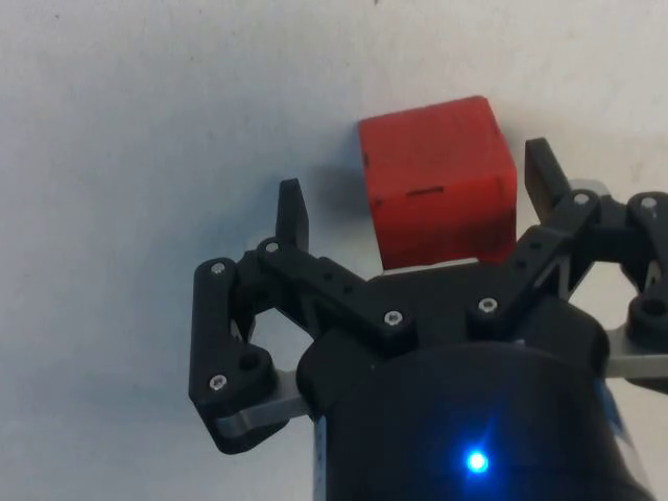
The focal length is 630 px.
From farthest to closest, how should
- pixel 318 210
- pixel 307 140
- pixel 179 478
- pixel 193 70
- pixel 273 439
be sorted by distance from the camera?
pixel 179 478, pixel 273 439, pixel 318 210, pixel 307 140, pixel 193 70

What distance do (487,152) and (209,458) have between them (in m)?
0.296

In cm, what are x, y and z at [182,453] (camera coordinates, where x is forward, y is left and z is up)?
(41.5, 10.0, -12.4)

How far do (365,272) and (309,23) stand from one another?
0.411ft

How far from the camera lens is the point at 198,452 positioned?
0.414m

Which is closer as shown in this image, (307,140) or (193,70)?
(193,70)

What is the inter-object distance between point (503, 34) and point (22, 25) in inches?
6.54

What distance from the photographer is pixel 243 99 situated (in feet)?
0.786

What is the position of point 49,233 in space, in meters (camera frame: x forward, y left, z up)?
(0.282, 0.126, 0.013)

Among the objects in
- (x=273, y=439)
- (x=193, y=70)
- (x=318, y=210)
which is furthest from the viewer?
(x=273, y=439)

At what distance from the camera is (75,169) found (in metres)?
0.259

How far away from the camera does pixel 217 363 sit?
0.149 m

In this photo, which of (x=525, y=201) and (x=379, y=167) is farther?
(x=525, y=201)

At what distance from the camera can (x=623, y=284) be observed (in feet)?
1.046

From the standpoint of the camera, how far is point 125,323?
1.065 feet

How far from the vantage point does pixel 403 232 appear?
0.220 metres

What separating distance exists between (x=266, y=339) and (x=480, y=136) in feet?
0.552

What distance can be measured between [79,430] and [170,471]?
7.1 centimetres

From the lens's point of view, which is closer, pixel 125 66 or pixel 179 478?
pixel 125 66

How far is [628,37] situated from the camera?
0.751 feet

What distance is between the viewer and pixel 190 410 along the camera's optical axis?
0.381 m

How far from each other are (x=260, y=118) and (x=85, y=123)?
0.219 ft

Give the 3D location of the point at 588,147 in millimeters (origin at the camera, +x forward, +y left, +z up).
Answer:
(261, -103, 47)
